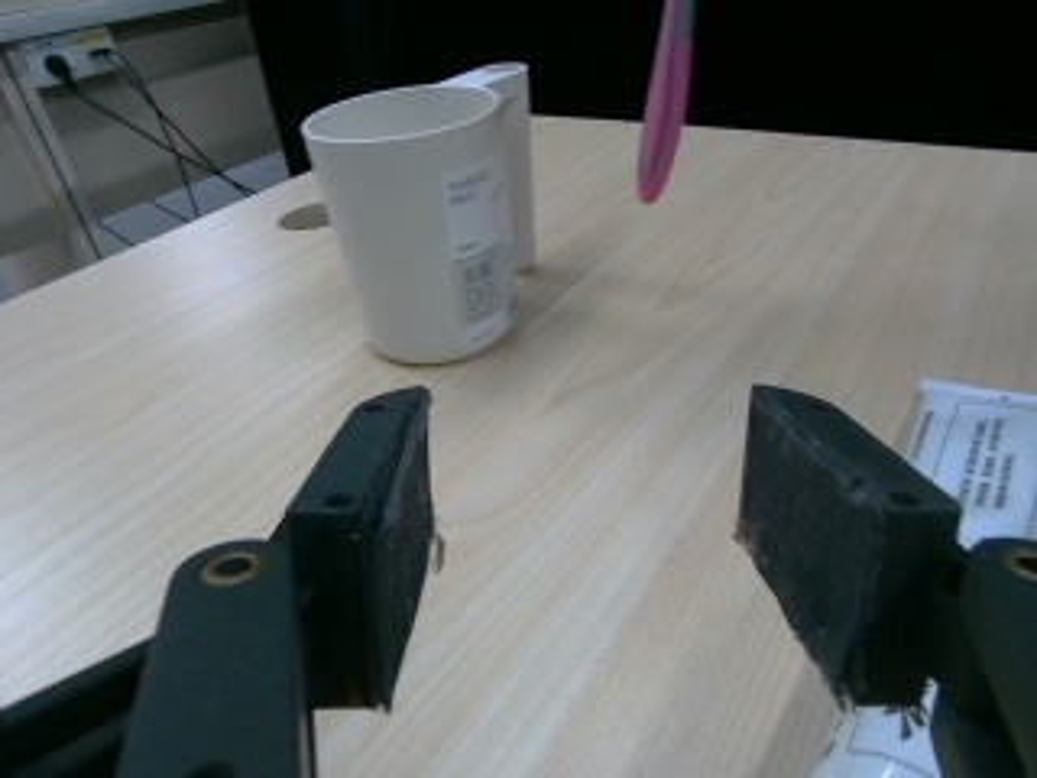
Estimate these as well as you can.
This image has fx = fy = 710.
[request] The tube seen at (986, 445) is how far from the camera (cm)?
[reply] around 20.4 cm
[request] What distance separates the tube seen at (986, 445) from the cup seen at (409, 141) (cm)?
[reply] around 20.4 cm
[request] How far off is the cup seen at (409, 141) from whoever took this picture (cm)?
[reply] around 23.8 cm
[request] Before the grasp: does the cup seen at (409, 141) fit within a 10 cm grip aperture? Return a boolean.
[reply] true
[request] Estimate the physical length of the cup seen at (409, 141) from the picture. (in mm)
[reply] around 114 mm
